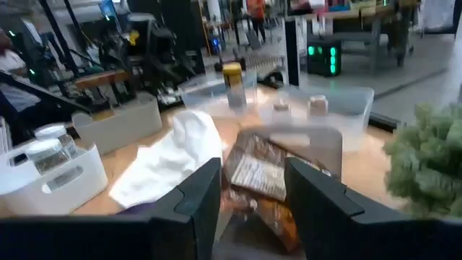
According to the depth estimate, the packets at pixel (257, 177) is 27.3 centimeters from the camera.
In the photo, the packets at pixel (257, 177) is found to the right of the gripper.
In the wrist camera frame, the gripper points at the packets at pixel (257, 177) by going down.
